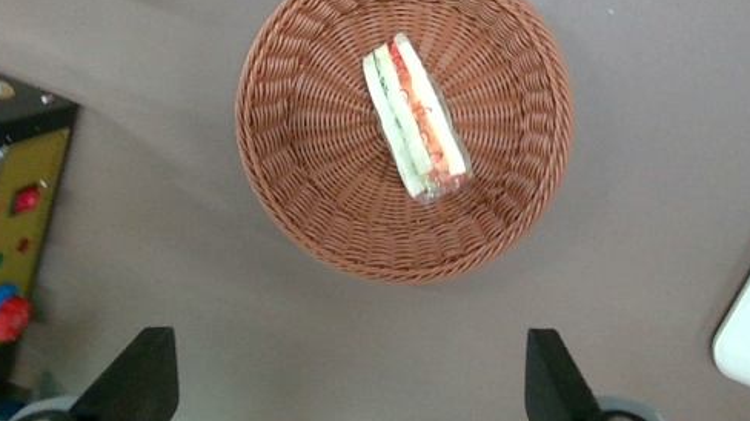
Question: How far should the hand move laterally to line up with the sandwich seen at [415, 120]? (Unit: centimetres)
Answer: right by 2.6

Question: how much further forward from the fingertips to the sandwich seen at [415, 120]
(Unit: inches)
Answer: 12.5

